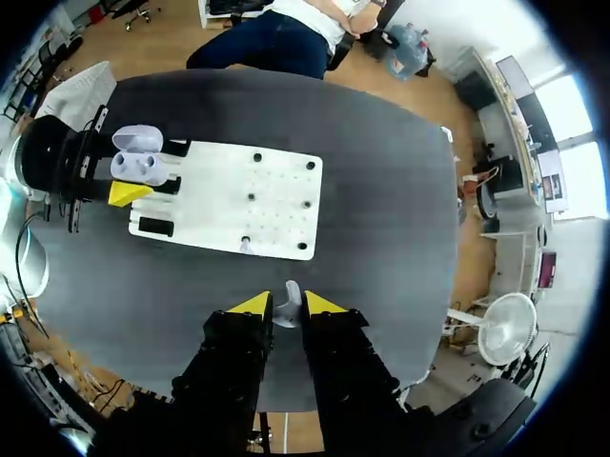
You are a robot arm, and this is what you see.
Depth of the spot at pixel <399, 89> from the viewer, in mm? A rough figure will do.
1282 millimeters

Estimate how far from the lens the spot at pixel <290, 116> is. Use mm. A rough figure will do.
311 millimeters

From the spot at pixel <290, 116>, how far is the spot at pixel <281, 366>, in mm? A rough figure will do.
427 millimeters

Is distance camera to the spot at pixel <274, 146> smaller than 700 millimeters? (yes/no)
Yes

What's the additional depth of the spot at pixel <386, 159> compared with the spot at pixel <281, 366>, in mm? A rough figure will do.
60 millimeters

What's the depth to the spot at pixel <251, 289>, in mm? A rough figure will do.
281 millimeters

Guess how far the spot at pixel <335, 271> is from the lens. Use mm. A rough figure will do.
306 millimeters

